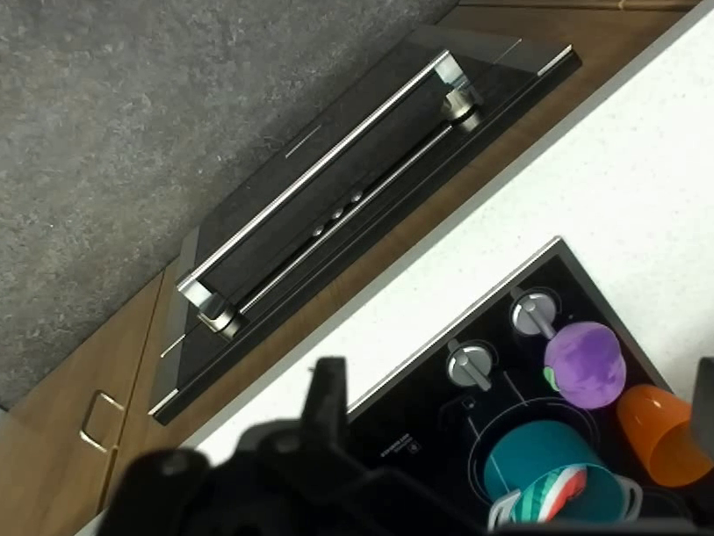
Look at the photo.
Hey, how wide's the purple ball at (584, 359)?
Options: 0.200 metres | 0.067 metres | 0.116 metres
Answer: 0.067 metres
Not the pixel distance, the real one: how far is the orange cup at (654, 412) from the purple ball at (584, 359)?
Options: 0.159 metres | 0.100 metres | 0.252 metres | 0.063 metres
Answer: 0.100 metres
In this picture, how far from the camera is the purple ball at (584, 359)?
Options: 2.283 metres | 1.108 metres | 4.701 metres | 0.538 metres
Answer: 0.538 metres
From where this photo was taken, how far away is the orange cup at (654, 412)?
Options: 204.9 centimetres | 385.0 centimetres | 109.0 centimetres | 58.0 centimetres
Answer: 58.0 centimetres
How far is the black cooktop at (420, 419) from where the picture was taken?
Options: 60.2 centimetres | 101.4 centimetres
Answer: 60.2 centimetres
